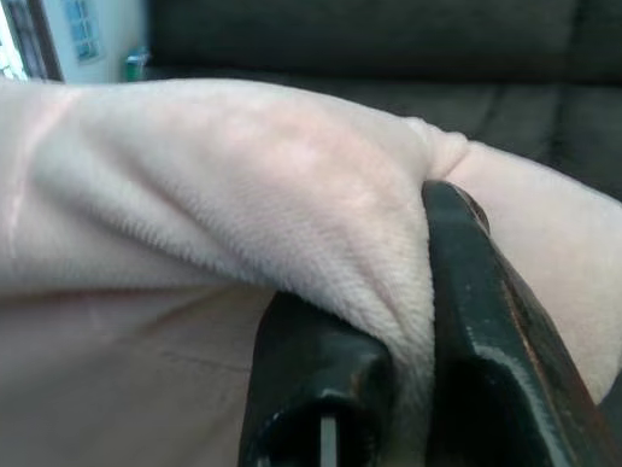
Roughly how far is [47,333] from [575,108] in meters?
0.858

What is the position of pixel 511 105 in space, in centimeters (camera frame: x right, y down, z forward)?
(32.3, -20.7, 77.9)

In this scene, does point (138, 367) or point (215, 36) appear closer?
point (138, 367)

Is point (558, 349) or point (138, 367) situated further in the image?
point (138, 367)

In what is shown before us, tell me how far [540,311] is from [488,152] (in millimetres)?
70

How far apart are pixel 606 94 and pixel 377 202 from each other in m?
0.864

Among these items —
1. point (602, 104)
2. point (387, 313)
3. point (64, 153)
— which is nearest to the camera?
point (387, 313)

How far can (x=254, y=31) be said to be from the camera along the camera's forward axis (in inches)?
30.64

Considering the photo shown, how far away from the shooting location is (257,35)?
0.780m

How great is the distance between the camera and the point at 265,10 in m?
0.761

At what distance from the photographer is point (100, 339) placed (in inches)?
3.44

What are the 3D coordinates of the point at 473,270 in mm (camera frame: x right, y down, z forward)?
(20, 5, 60)

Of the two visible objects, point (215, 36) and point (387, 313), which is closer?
point (387, 313)

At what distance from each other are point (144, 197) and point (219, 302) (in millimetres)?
20

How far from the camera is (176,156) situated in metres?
0.067

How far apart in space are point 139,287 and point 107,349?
22 mm

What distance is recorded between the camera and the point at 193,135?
0.068 m

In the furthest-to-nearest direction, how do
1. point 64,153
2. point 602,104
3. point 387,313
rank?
1. point 602,104
2. point 64,153
3. point 387,313

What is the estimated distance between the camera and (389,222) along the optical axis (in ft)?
0.198

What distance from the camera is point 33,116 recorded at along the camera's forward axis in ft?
0.282

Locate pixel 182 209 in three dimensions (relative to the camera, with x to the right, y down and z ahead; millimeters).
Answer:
(-17, -3, 65)

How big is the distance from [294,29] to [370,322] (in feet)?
2.572

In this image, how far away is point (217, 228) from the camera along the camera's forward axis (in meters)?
0.062
